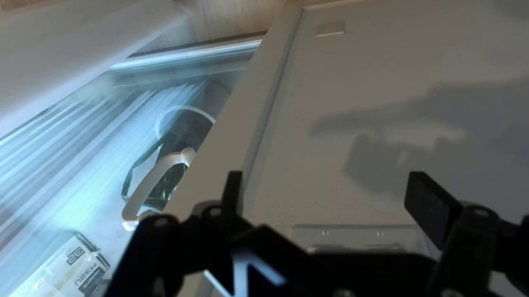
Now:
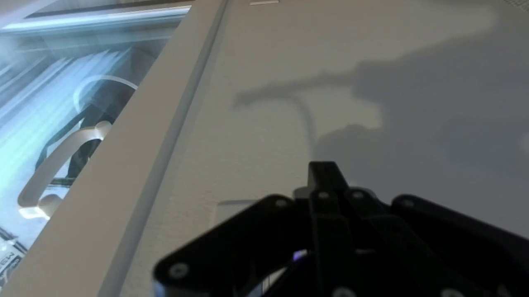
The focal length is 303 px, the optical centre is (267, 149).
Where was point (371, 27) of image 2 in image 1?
[444, 53]
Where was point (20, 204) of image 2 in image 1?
[123, 218]
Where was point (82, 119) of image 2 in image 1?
[160, 145]
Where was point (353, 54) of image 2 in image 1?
[425, 81]
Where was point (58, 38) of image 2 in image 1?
[145, 74]
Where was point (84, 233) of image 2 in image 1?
hidden
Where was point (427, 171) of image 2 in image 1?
[518, 204]
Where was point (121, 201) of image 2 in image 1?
hidden
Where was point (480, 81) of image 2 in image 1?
out of view
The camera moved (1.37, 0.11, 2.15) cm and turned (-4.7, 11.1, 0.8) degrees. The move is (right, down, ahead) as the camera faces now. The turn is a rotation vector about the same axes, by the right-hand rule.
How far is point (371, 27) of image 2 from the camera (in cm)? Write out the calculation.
Same point in image 1: (444, 53)
Lens distortion: small
Without the rotation = (444, 53) rotated by (4.7, -11.1, -0.8) degrees = (375, 33)
Parallax in y = 33 − 27 = 6 px, too small to triangulate
Depth by eye ≈ 55.0 cm
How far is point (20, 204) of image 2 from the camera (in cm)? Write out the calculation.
Same point in image 1: (123, 218)
Lens distortion: small
Without the rotation = (123, 218) rotated by (4.7, -11.1, -0.8) degrees = (47, 202)
Parallax in x = 47 − 20 = 27 px
Pixels from centre = 47 − 267 = -220 px
Depth = (focal length × move right − pixels from centre × move ahead) / parallax = (303 × 1.37 − (-220) × 2.15) / 27 = (415.11 − (-473)) / 27 = 888.11 / 27 = 32.9 cm
